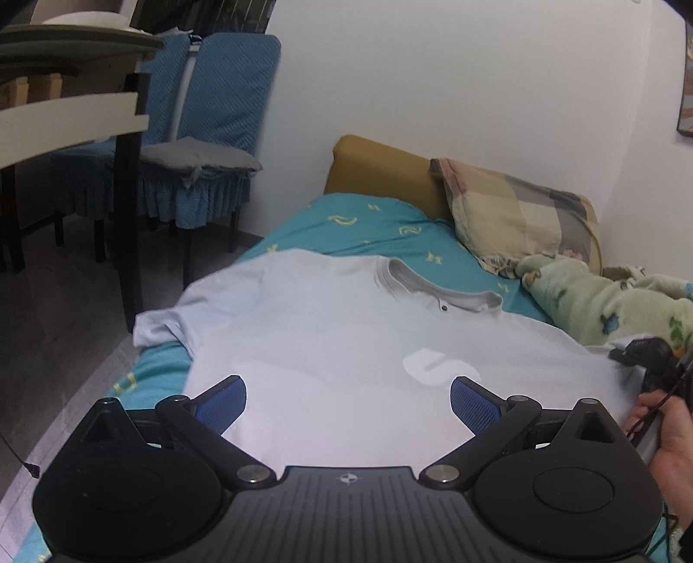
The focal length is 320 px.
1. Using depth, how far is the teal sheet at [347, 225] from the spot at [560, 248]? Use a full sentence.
The teal sheet at [347, 225] and the spot at [560, 248] sit about 70.2 centimetres from each other.
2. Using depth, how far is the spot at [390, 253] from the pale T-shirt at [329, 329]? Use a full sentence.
The spot at [390, 253] and the pale T-shirt at [329, 329] sit about 30.2 centimetres from each other.
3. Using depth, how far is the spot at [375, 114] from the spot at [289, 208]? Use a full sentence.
The spot at [375, 114] and the spot at [289, 208] sit about 49.6 centimetres from each other.
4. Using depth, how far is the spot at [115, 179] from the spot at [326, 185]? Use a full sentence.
The spot at [115, 179] and the spot at [326, 185] sit about 68.5 centimetres from each other.
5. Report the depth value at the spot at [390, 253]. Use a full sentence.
In this image, the depth of the spot at [390, 253] is roughly 63.3 centimetres.
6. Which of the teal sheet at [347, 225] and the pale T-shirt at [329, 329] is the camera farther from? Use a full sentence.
In this photo, of the teal sheet at [347, 225] and the pale T-shirt at [329, 329], the more distant one is the teal sheet.
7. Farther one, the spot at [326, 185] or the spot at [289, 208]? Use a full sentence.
Of the spot at [326, 185] and the spot at [289, 208], the more remote from the camera is the spot at [289, 208].
